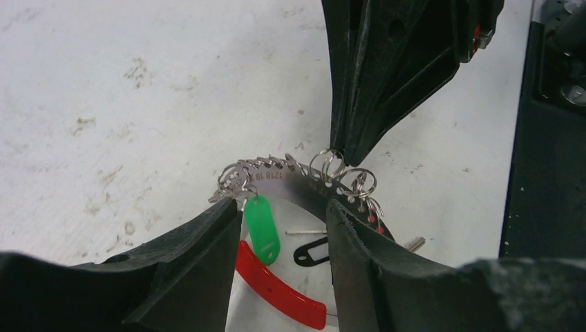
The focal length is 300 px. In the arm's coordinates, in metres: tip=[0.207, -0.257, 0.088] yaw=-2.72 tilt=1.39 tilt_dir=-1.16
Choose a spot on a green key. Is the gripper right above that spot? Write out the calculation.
Green key: at (259, 219)
Spot straight below the gripper: (274, 239)
Offset right in the picture ≈ -0.012 m
Offset up in the picture ≈ 0.011 m
Picture right, in the arm's axes = (cos(yaw), sin(yaw)) = (cos(-2.72), sin(-2.72)) = (-0.912, -0.409)
Picture up, in the arm's axes = (-sin(yaw), cos(yaw)) = (0.409, -0.912)
Move = offset right × picture right + offset up × picture up = -0.012 × (-0.912, -0.409) + 0.011 × (0.409, -0.912) = (0.015, -0.005) m
New position = tip + move = (0.207, -0.257) + (0.015, -0.005) = (0.222, -0.262) m
Distance to move = √(0.015² + (-0.005)²) = 0.016 m
Lined up (within 0.02 m)? 0.016 < 0.02, so yes
